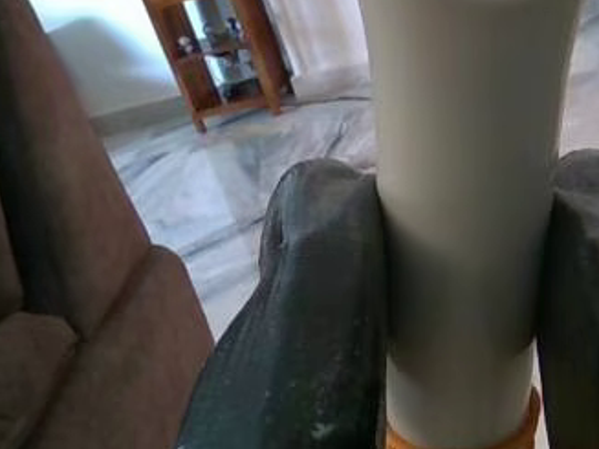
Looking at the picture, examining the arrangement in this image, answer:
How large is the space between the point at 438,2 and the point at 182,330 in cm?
89.0

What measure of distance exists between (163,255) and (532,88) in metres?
0.895

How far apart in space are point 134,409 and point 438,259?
79.0cm

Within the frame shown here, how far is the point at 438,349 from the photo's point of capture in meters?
0.091

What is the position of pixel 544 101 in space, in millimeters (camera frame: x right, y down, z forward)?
(24, -12, 71)

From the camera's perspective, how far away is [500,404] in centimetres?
9.7

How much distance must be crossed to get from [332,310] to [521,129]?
0.026 m

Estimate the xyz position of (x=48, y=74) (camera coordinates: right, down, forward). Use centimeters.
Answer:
(-26.6, -16.2, 83.0)

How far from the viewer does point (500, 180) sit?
75 mm

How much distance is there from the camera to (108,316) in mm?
839

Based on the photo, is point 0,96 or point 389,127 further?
point 0,96

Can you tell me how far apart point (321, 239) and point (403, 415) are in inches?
1.43

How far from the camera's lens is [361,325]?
0.224ft

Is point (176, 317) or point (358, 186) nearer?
point (358, 186)

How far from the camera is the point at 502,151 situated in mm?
73

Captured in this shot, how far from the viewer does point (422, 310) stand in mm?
88

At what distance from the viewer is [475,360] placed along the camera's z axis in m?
0.091

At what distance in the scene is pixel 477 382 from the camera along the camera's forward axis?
0.307ft

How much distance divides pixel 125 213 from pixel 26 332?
0.178 m

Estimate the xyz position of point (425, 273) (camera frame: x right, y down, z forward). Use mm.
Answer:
(14, 6, 84)
